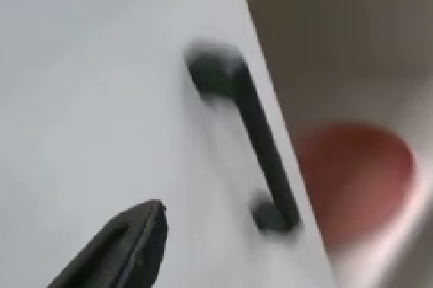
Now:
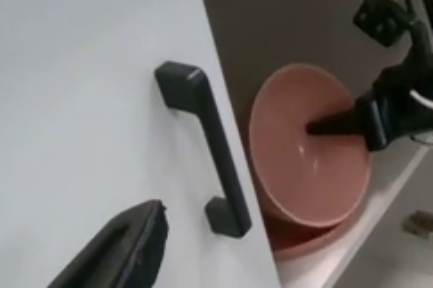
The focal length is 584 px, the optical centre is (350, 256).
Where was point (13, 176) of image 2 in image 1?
[32, 185]
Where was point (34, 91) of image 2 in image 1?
[49, 86]
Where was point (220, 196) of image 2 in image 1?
[263, 189]
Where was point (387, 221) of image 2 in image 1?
out of view
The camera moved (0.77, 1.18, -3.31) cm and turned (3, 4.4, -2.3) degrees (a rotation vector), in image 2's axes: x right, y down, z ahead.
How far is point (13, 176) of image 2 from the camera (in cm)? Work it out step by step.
In image 1: (32, 185)
Lens distortion: small
With the camera's turn undone = (32, 185) rotated by (-3, -4.4, 2.3) degrees = (-24, 199)
Shift in x = -24 - 13 = -37 px
Pixels from centre = -24 - 350 = -374 px
Depth = (focal length * move right - pixels from centre * move ahead) / shift = (584 * 0.77 - (-374) * (-3.31)) / (-37) = (449.68 - 1237.94) / (-37) = -788.26 / (-37) = 21.3 cm
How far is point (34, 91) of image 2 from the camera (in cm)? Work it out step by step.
In image 1: (49, 86)
Lens distortion: small
With the camera's turn undone = (49, 86) rotated by (-3, -4.4, 2.3) degrees = (2, 99)
Shift in x = 2 - 34 = -32 px
Pixels from centre = 2 - 350 = -348 px
Depth = (focal length * move right - pixels from centre * move ahead) / shift = (584 * 0.77 - (-348) * (-3.31)) / (-32) = (449.68 - 1151.88) / (-32) = -702.2 / (-32) = 21.9 cm
